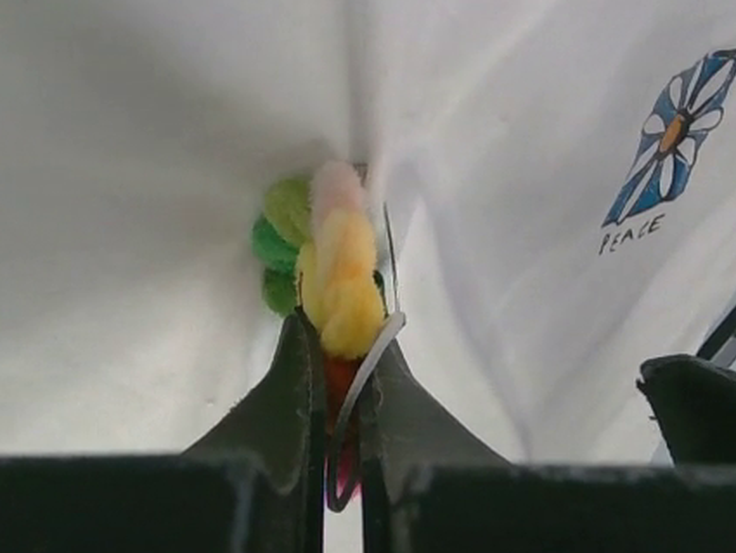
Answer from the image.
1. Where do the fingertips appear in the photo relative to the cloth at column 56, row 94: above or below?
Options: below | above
below
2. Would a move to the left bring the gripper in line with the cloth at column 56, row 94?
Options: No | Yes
Yes
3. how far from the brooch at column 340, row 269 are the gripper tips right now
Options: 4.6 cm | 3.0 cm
3.0 cm
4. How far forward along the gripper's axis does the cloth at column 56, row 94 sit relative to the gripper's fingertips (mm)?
11 mm
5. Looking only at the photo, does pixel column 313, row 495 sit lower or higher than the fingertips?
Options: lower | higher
lower
